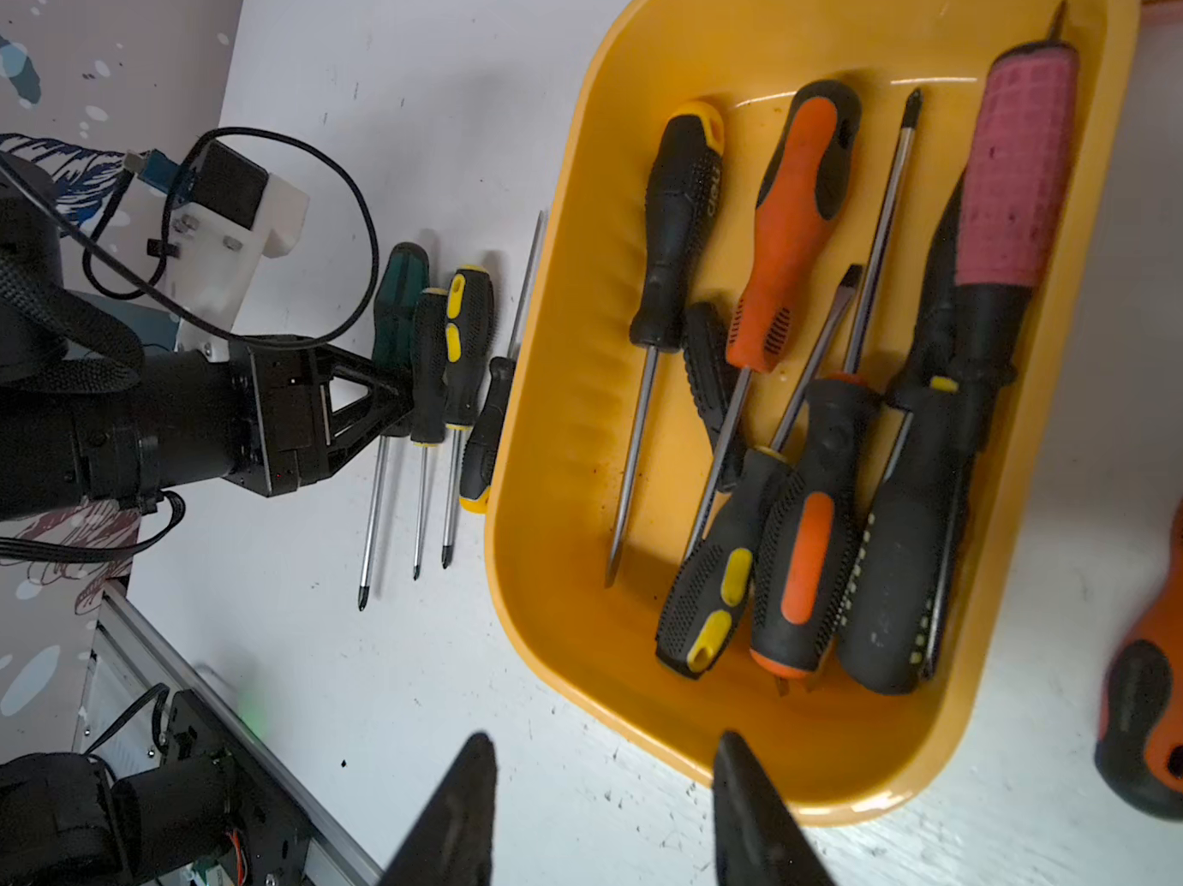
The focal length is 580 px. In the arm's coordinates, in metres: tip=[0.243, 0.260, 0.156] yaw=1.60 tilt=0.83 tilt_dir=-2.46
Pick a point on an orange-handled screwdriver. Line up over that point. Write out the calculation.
Orange-handled screwdriver: at (1178, 678)
Where the gripper would land: (787, 652)
Offset right in the image ≈ 0.095 m
Offset up in the image ≈ 0.003 m
Image right, in the arm's axes = (cos(yaw), sin(yaw)) = (cos(1.60), sin(1.60)) = (-0.029, 1.000)
Image up, in the arm's axes = (-sin(yaw), cos(yaw)) = (-1.000, -0.029)
Move = offset right × image right + offset up × image up = 0.095 × (-0.029, 1.000) + 0.003 × (-1.000, -0.029) = (-0.006, 0.095) m
New position = tip + move = (0.243, 0.260) + (-0.006, 0.095) = (0.237, 0.355) m
Distance to move = √((-0.006)² + 0.095²) = 0.095 m
Already lined up (within 0.02 m)? 0.095 ≥ 0.02, so no
